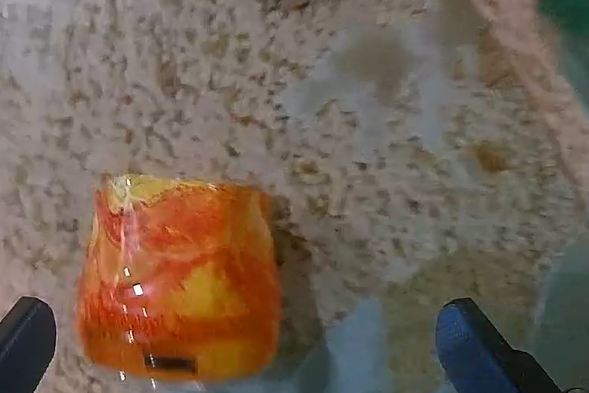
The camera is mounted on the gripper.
I'd like to know the width of the orange cup. Give it in m. Tell me briefly.
=> 0.059m
In terms of depth, which comes first from the camera: the orange cup or the stone table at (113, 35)? Tell me briefly.
=> I'd say the orange cup.
